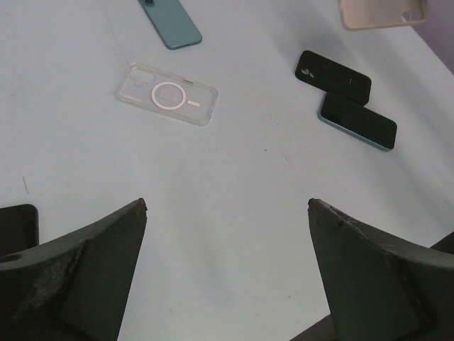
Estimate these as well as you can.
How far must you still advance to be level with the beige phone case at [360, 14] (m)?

It's 0.392m.

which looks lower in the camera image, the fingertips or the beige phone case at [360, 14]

In the camera image, the fingertips appear lower than the beige phone case at [360, 14].

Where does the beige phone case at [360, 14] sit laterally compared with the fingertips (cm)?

21.2cm to the right, approximately.

